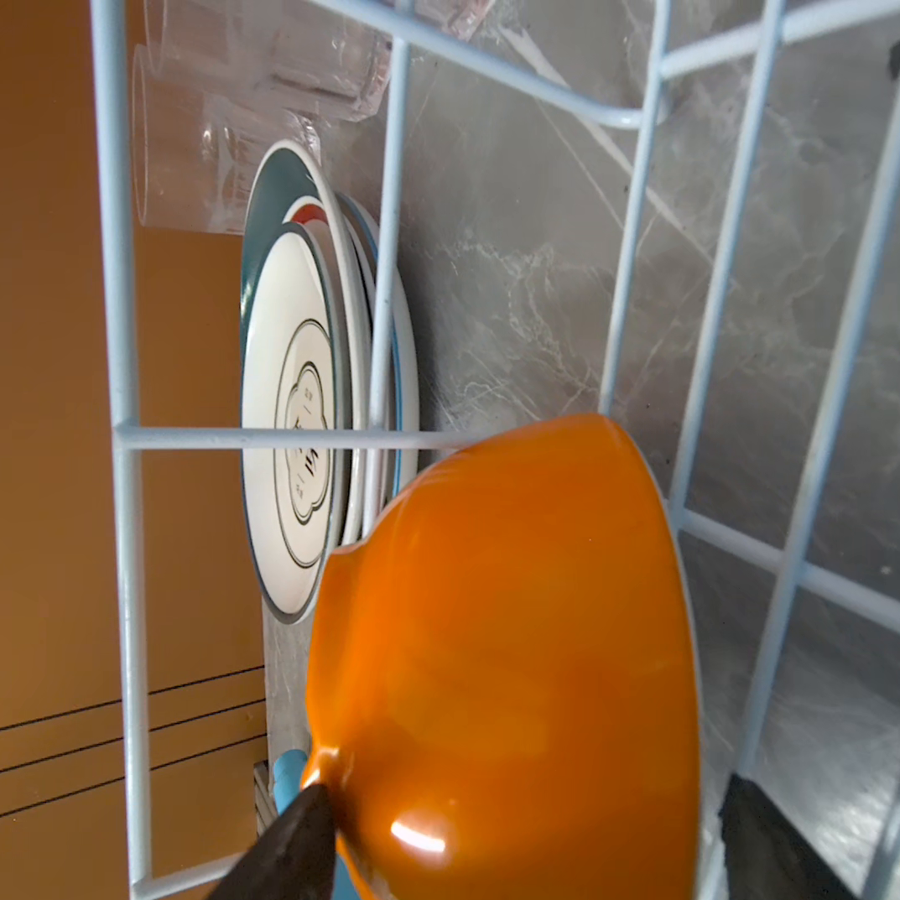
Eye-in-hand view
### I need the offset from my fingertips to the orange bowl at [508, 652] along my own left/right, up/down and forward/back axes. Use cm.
Left 0.2 centimetres; up 2.9 centimetres; forward 0.3 centimetres.

